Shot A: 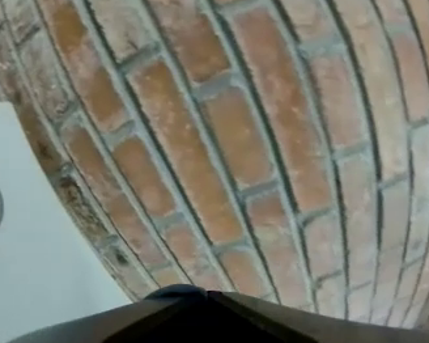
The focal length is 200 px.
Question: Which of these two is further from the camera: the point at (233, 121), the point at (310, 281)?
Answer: the point at (310, 281)

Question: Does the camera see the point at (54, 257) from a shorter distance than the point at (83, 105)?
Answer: yes

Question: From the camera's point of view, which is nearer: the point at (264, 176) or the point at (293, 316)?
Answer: the point at (293, 316)

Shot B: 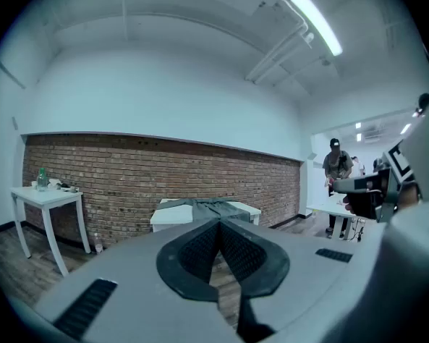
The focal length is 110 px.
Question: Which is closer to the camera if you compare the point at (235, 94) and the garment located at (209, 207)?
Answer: the garment located at (209, 207)

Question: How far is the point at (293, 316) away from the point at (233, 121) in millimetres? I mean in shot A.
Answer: 178 millimeters

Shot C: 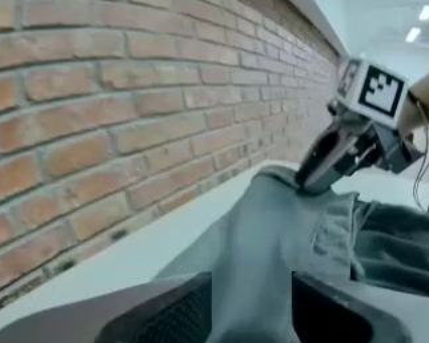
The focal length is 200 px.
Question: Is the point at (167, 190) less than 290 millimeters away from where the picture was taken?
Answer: no

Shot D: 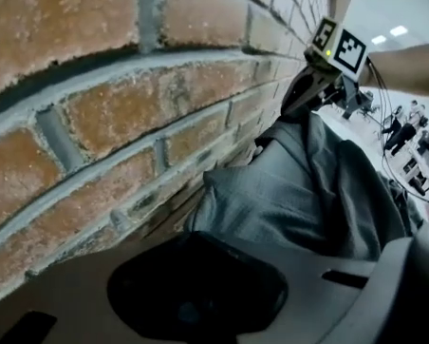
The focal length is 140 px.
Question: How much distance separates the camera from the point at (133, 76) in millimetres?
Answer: 65 millimeters

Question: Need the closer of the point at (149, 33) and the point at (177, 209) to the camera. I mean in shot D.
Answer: the point at (149, 33)

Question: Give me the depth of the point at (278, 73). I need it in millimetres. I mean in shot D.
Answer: 286 millimeters

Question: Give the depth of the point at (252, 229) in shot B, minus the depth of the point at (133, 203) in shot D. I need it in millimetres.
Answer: -52 millimeters

